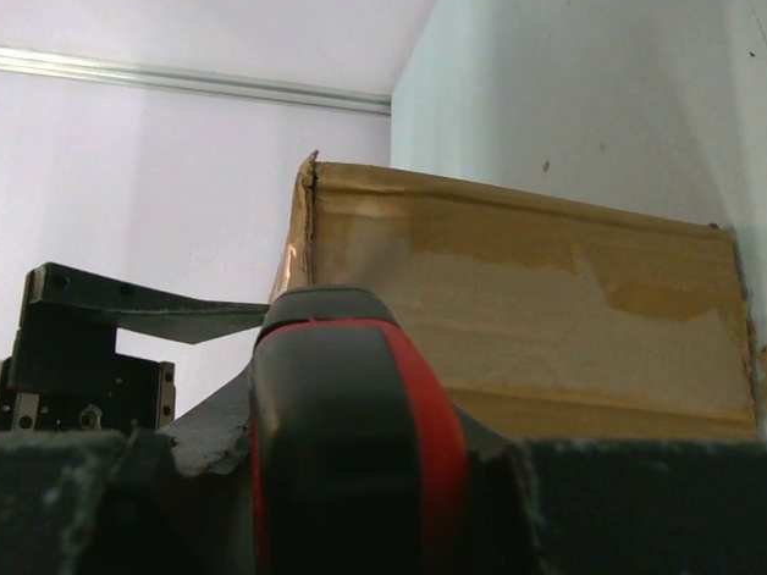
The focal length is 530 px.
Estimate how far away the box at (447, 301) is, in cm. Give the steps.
Real span ~ 20.7 cm
Edge pixels: (279, 270), (750, 357)
Span in pixels = sqrt((750 - 279)**2 + (357 - 270)**2) = 479 px
Distance = focal length * real span / span in pixels = 530 * 20.7 / 479 = 22.9 cm
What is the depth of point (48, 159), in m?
0.897
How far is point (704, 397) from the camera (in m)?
0.216
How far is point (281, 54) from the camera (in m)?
0.891
